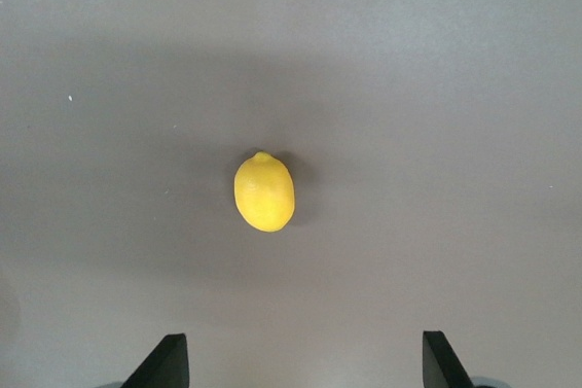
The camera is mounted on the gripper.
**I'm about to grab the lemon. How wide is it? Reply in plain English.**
Best guess: 63 mm.

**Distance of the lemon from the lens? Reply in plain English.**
About 416 mm.

